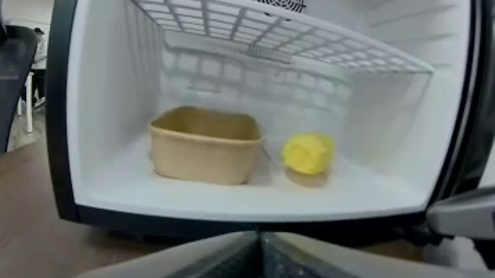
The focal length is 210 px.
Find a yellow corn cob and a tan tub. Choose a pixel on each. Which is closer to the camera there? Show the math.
Yellow corn cob: pixel (307, 153), depth ≈ 22.1 cm
Tan tub: pixel (203, 143), depth ≈ 17.8 cm
Comparison: 17.8 < 22.1
Answer: tan tub
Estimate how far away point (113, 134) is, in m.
0.182
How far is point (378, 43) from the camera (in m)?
0.194
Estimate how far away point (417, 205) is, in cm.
21.6
